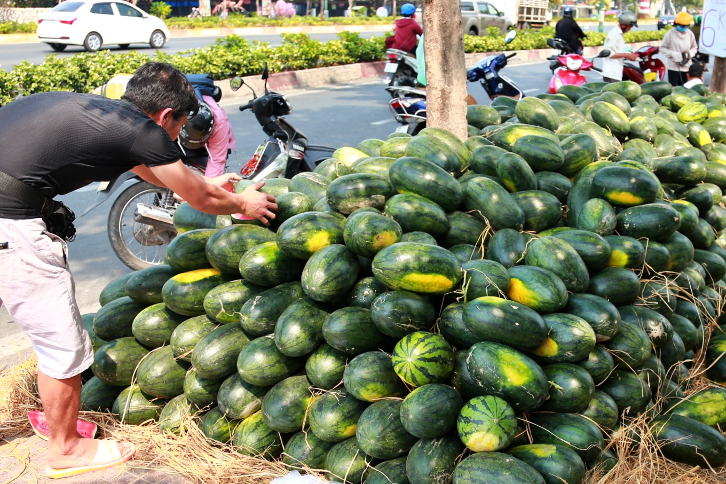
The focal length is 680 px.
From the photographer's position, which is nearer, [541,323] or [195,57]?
[541,323]

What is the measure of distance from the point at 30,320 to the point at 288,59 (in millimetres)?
14092

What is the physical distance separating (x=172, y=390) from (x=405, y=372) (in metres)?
1.39

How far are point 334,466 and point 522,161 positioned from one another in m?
2.01

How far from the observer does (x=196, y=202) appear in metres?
3.22

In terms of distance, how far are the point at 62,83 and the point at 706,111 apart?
10456 millimetres

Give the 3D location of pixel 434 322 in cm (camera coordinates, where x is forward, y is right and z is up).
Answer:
(303, 32, -37)

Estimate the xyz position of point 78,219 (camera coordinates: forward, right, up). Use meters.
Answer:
(7.15, -2.87, 0.22)

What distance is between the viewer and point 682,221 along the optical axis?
160 inches

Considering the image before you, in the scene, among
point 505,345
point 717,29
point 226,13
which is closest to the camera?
point 505,345

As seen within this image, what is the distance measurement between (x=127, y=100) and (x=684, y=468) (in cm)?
312

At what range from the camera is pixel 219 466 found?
307 cm

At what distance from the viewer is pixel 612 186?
3.84 m

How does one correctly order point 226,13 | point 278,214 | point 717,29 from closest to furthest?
point 278,214, point 717,29, point 226,13

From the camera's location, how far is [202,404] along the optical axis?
3.44 m

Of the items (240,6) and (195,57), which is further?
(240,6)

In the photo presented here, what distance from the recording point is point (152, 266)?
12.7ft

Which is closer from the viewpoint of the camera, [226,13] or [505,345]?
[505,345]

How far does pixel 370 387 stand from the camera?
2.83m

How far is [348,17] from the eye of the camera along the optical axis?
47.8 meters

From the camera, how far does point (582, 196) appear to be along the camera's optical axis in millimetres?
3902

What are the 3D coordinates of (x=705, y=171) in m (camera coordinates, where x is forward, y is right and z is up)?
(5.04, 2.64, 0.54)

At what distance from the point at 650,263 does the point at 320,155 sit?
12.1 ft
